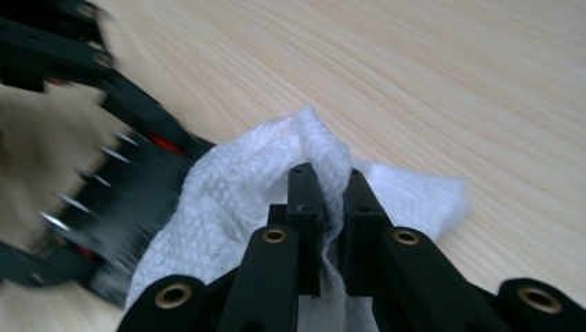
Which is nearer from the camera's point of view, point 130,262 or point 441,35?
point 130,262

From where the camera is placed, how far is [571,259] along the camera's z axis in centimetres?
13.8

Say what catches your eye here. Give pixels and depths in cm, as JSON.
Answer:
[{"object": "crumpled white wipe", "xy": [237, 201], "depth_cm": 9.6}]

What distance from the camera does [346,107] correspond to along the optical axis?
192 millimetres

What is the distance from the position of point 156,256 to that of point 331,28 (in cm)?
21.8

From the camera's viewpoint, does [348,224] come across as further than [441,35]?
No

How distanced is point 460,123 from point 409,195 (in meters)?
0.09

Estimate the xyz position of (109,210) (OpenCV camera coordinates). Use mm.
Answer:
(-72, 18, 118)

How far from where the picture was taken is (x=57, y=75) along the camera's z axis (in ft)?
0.40

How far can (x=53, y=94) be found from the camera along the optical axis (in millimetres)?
197

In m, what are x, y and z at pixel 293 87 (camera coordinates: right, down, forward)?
(0.001, -0.052, 0.202)

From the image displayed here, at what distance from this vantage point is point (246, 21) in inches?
9.78

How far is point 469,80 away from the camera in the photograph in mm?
208

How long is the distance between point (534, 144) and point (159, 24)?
28.2 cm

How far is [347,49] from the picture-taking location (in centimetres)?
22.8

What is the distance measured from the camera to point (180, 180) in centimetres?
12.8

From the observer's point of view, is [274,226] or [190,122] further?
[190,122]

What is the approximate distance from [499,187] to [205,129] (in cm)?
16.8
